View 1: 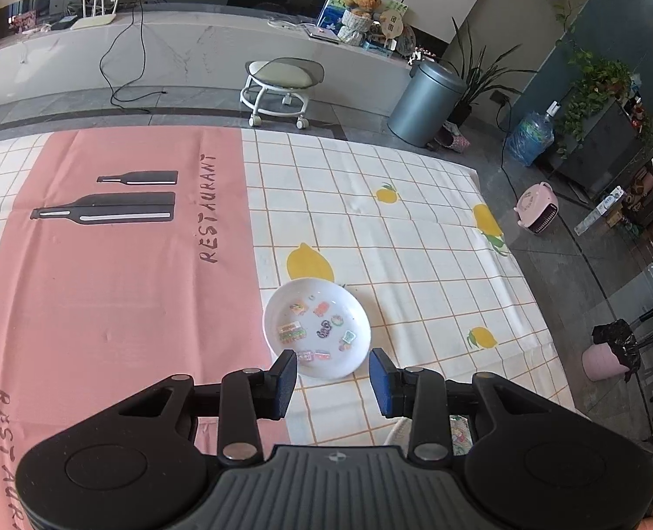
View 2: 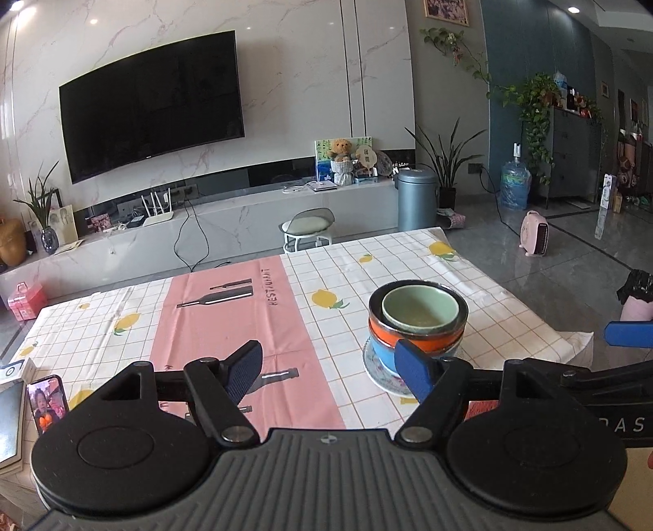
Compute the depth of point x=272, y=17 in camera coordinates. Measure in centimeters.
~132.6 centimetres
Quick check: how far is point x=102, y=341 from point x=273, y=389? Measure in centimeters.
~39.9 centimetres
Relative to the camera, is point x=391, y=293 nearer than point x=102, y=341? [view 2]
yep
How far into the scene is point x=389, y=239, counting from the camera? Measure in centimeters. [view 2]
~79.3 centimetres
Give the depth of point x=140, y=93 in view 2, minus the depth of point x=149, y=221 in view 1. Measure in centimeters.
98.9 centimetres
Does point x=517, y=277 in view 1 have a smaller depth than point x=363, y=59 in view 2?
yep
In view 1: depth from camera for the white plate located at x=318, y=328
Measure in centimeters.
~27.9 centimetres
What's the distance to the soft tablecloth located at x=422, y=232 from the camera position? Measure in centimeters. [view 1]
~41.1 centimetres
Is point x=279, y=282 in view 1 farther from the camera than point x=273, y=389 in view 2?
nope
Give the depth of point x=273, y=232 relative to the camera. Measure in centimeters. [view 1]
~32.7 centimetres
